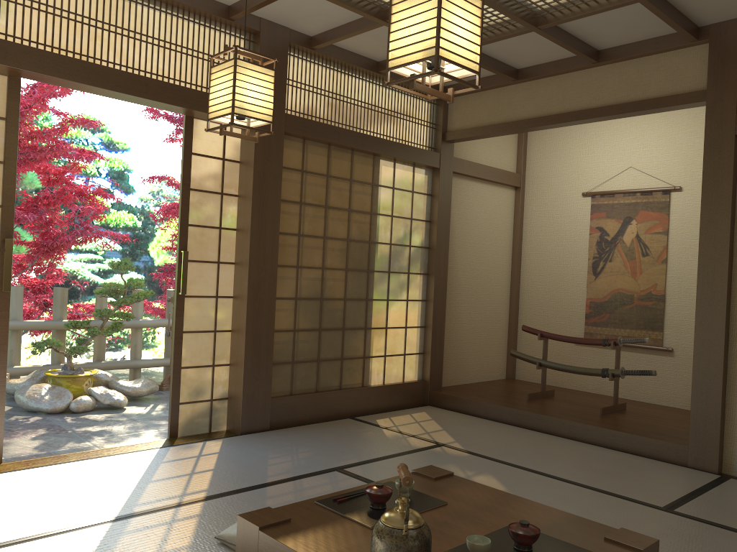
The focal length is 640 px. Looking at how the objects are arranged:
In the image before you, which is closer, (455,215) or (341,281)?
(341,281)

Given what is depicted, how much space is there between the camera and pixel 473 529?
2159 millimetres

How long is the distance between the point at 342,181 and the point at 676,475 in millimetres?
3232

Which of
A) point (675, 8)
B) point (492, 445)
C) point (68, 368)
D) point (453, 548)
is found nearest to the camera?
point (453, 548)

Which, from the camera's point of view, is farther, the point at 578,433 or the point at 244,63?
the point at 578,433

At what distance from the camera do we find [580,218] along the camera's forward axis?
6.48 metres

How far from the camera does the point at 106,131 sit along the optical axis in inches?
396

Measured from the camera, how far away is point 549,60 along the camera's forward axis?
516 centimetres

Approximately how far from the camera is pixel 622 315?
610cm

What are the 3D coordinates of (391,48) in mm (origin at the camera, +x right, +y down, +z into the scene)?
(74, -747, 2094)

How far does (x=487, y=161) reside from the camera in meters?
6.61

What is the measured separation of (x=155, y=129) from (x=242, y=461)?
793 centimetres

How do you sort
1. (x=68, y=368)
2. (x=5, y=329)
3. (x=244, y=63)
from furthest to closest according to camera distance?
(x=68, y=368)
(x=5, y=329)
(x=244, y=63)

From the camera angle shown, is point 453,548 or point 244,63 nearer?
point 453,548

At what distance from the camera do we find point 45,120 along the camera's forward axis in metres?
9.54

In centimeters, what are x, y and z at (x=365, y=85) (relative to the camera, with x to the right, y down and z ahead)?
(-2, -162, 541)

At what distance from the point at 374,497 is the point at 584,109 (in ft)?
12.5

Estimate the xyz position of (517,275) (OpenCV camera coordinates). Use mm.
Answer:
(1611, -4, 6920)

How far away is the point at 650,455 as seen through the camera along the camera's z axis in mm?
4506

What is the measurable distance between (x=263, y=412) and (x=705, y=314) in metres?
3.15

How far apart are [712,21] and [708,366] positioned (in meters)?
2.30

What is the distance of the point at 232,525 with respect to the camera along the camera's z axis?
2790mm

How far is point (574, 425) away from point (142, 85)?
12.9 ft
